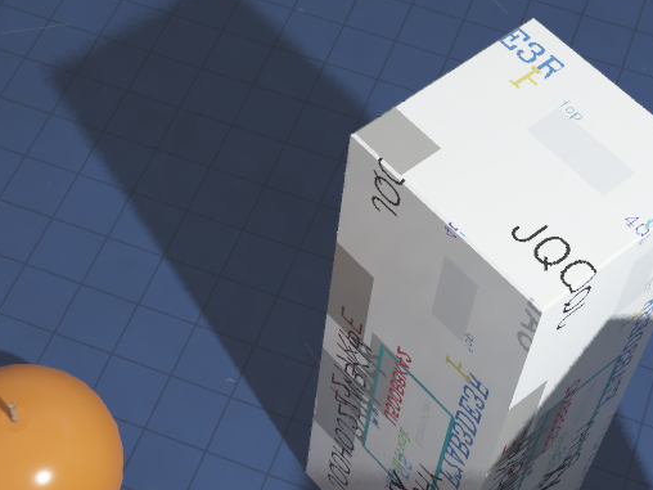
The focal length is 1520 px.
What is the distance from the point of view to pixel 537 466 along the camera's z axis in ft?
1.603

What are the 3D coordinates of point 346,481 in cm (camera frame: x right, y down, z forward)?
(0.7, 8.4, 54.1)

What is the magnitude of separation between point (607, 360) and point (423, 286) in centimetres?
7.2

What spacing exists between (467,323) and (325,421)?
12.9 cm

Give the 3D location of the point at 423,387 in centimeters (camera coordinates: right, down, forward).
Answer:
(2.9, 4.2, 45.2)

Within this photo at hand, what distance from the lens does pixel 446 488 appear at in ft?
1.564

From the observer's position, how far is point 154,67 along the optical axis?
67.9cm

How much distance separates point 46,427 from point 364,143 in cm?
16.8

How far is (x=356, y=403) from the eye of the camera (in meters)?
0.497

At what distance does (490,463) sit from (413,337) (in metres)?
0.043

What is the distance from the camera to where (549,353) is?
0.407 m

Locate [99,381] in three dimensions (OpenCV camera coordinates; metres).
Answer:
(-0.088, 0.053, 0.585)

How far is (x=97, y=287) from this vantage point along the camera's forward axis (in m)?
0.610

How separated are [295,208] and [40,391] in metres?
0.166

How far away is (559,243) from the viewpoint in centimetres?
38.9

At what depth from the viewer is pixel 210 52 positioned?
68.6cm

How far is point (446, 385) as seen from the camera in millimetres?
439
